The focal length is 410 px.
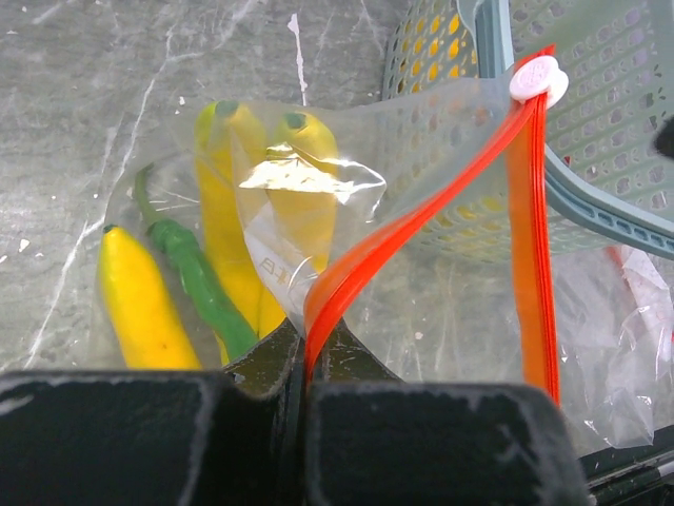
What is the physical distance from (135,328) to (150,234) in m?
0.073

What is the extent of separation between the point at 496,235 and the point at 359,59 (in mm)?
220

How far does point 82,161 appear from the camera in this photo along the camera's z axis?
0.871ft

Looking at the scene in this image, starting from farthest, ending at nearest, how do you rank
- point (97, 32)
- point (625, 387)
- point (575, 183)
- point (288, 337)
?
point (625, 387) > point (97, 32) > point (575, 183) > point (288, 337)

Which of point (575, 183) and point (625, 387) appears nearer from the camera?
point (575, 183)

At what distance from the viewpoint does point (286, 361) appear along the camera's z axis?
0.277 feet

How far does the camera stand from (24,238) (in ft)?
0.794

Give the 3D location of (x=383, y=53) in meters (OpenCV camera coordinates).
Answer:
(0.048, -0.203, 0.411)

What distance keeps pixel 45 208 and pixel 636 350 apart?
593mm

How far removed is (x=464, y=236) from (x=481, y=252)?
48 mm

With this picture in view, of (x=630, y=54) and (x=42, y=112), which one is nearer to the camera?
(x=42, y=112)

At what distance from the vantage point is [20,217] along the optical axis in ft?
0.798

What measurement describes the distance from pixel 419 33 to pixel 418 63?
3.2 centimetres

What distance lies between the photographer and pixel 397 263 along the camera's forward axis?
0.357 meters

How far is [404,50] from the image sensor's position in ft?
1.171

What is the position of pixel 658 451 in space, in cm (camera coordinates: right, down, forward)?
(36.1, 21.9, 45.7)

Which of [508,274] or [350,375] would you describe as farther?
[508,274]

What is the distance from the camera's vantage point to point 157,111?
0.295 m

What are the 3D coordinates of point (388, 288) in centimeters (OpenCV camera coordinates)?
(4.4, 2.7, 34.6)

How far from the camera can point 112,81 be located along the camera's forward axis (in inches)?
11.25

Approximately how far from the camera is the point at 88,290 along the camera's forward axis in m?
0.250

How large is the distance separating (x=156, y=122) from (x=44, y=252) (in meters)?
0.115

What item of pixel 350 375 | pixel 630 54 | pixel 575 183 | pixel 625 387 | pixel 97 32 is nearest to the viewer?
pixel 350 375
